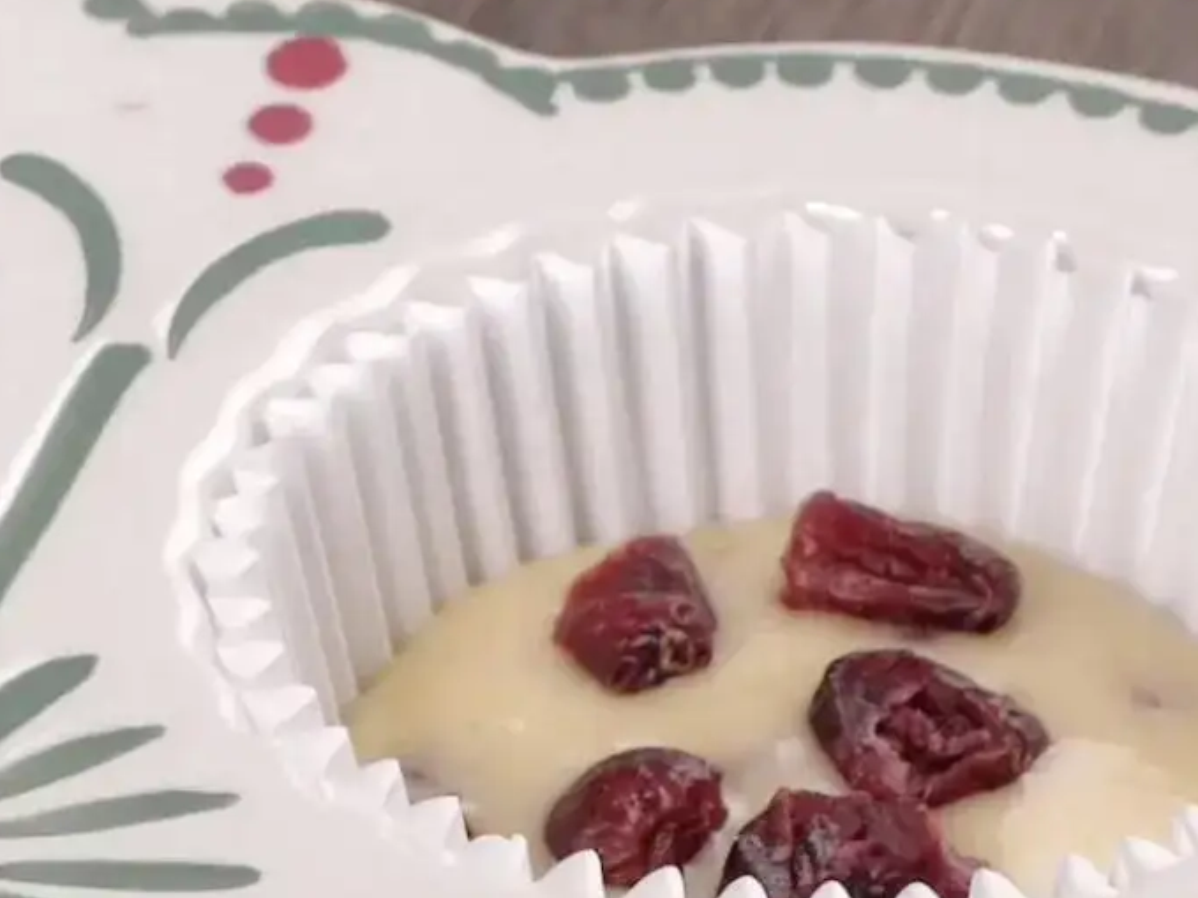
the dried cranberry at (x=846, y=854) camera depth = 0.321m
